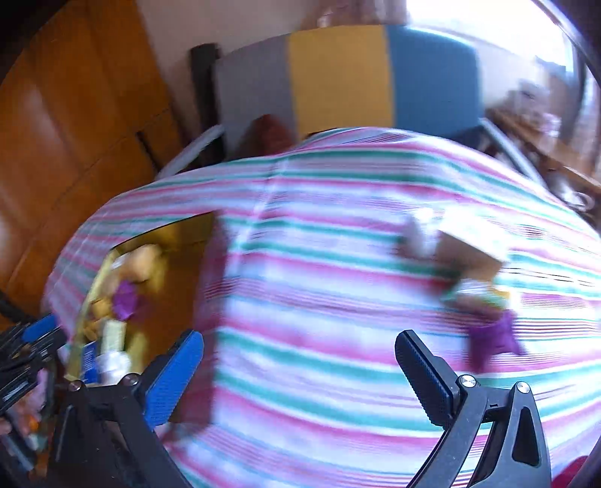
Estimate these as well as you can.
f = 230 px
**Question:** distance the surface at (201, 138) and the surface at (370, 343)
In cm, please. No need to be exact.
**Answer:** About 101 cm

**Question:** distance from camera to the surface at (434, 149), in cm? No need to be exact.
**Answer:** About 33 cm

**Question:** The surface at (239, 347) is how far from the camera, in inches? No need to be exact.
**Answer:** About 9 in

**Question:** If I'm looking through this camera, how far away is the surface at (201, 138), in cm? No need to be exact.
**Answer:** About 84 cm

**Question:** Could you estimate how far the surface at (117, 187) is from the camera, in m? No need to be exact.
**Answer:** About 0.87 m

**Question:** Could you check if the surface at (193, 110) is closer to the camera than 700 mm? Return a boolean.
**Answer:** False

